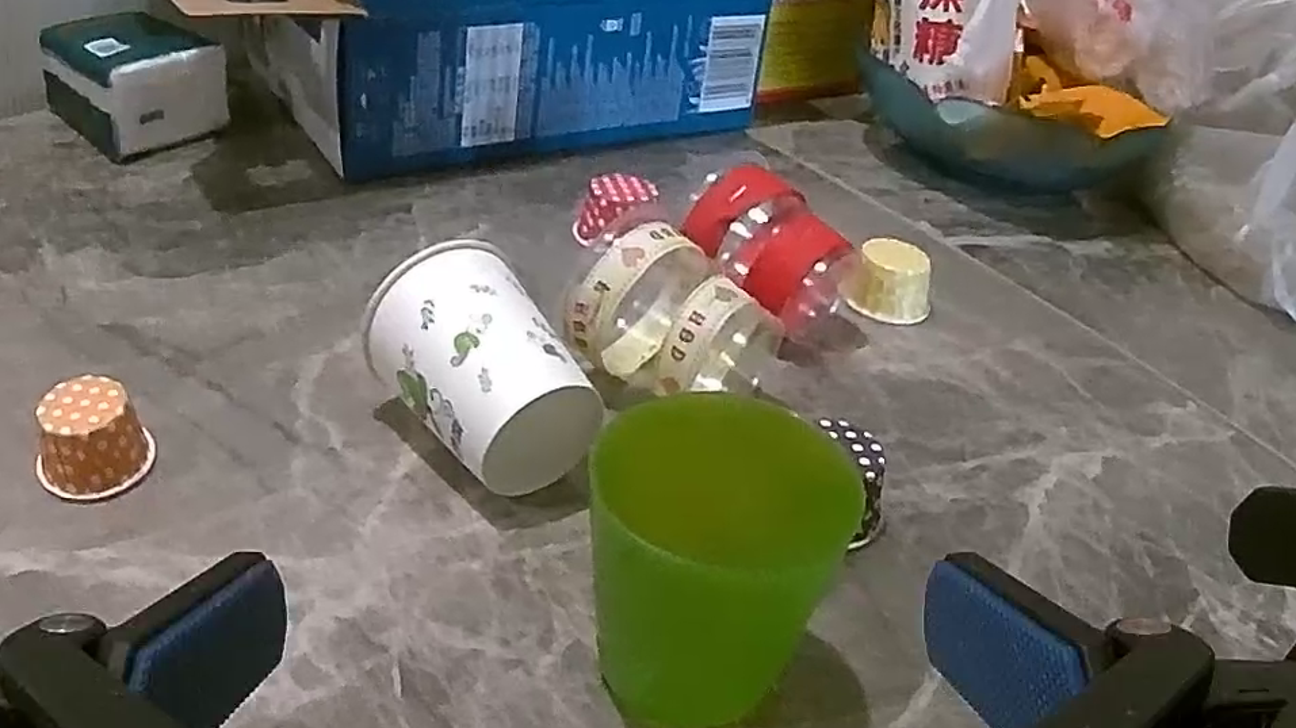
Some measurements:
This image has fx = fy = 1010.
Q1. If the green plastic cup near <726, 505> tows the white paper cup near <455, 333> behind it, which way is the pair heading in the image, right or left?
A1. right

Q2. Moving the center of a region of interest from the green plastic cup near <726, 505> over to the white paper cup near <455, 333>, is the horizontal move to the left or right?
A2. left

Q3. If a scanner read this picture from top to bottom, which of the green plastic cup near <726, 505> or the white paper cup near <455, 333> would get scanned first?
A3. the white paper cup

